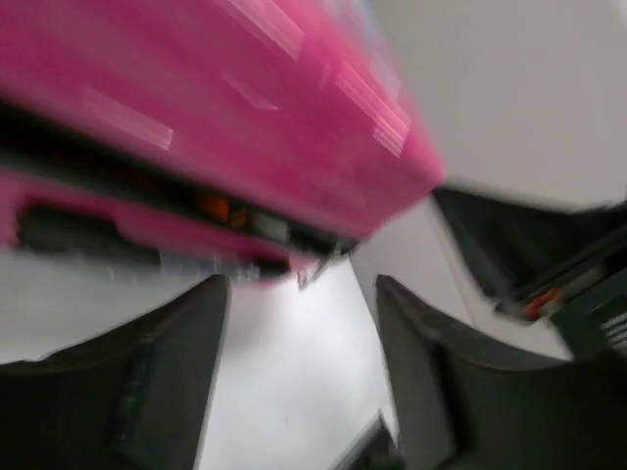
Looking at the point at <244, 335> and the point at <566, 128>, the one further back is the point at <566, 128>.
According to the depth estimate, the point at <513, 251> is 224mm from the camera.
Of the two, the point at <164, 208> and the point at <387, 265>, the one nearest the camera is the point at <164, 208>.
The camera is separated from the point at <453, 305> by 705mm.
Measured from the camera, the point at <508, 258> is 223mm away.
